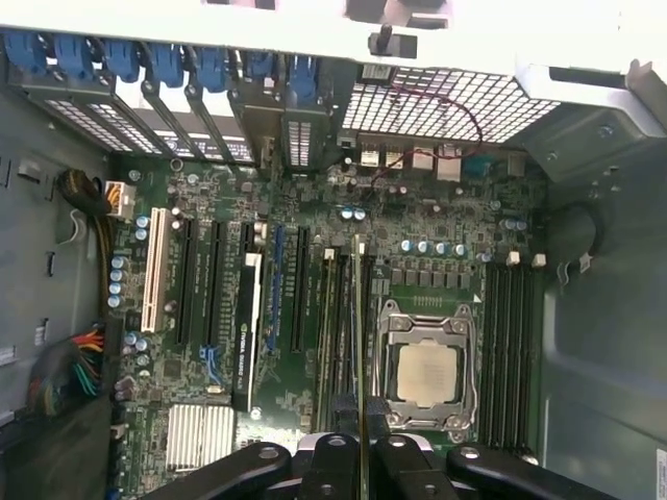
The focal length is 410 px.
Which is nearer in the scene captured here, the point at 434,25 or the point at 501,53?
the point at 501,53

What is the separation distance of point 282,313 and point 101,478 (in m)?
0.153

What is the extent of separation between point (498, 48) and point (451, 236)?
0.544 feet

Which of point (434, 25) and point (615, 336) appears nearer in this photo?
point (615, 336)

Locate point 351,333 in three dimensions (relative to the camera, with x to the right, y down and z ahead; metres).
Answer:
(0.014, 0.056, 0.300)

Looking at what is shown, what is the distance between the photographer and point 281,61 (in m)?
0.183

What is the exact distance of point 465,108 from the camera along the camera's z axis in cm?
22.5

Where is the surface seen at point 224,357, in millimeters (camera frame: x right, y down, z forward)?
(-76, 72, 293)

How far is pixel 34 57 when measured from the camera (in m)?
0.178

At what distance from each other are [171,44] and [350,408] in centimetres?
16.2

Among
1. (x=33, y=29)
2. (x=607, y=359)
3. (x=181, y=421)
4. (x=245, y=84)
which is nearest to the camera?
(x=33, y=29)

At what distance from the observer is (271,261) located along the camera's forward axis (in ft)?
0.835

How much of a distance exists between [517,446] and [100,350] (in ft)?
0.988

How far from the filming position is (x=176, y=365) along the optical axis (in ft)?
0.957

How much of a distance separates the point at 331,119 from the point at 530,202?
0.568ft

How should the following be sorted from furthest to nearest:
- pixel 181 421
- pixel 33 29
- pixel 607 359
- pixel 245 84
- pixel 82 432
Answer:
pixel 181 421, pixel 607 359, pixel 82 432, pixel 245 84, pixel 33 29

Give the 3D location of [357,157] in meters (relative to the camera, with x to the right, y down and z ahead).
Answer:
(0.019, -0.072, 0.302)

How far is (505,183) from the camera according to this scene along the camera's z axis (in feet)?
1.044

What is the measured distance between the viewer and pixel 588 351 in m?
0.269

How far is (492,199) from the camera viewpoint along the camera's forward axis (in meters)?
0.317

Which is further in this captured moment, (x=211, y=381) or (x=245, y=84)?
(x=211, y=381)

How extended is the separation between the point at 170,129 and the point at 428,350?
225mm

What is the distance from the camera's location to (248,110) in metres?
0.202
